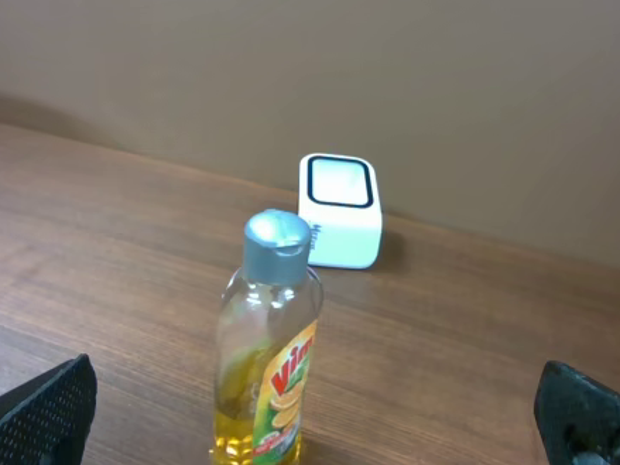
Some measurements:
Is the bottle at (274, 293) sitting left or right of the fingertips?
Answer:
Left.
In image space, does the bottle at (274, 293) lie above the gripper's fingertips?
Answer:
Yes.
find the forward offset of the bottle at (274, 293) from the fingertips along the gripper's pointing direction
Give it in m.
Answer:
Approx. 0.10 m.
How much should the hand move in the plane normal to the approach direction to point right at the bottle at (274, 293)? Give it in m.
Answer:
Left by 0.02 m / down by 0.05 m.
